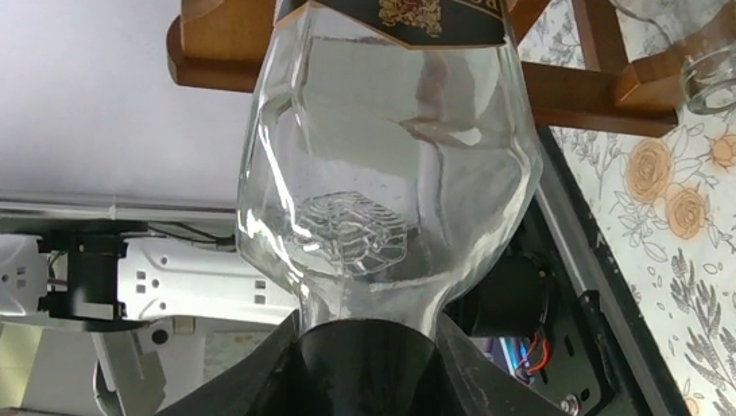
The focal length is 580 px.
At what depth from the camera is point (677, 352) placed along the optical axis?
0.31 meters

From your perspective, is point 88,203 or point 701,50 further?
point 88,203

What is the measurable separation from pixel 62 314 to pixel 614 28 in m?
0.45

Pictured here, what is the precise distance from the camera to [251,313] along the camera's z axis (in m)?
0.42

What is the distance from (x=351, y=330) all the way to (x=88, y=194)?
2.350ft

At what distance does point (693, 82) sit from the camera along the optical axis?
260mm

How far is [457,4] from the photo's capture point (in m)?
0.14

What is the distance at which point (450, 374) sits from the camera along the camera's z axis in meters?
0.10

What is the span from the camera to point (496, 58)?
13.1 centimetres

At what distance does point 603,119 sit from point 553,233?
0.14 metres

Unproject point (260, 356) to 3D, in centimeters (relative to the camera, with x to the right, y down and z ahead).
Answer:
(-2.0, 2.8, 10.7)

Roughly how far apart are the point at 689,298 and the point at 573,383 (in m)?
0.11

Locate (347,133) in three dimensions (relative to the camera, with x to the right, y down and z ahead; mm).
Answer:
(-4, -14, 116)

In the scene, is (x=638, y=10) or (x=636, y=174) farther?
(x=636, y=174)

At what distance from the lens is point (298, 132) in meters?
0.12

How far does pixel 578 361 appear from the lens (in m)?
0.38

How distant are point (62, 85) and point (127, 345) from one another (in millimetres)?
333

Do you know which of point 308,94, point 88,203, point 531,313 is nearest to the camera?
point 308,94

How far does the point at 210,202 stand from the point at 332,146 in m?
0.68

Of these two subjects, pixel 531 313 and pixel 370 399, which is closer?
pixel 370 399

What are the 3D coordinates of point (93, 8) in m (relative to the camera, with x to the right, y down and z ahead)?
(-0.262, -0.190, 0.568)

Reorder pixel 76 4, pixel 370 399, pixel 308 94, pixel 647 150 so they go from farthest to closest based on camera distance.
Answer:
1. pixel 76 4
2. pixel 647 150
3. pixel 308 94
4. pixel 370 399

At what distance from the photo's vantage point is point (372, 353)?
10.1cm
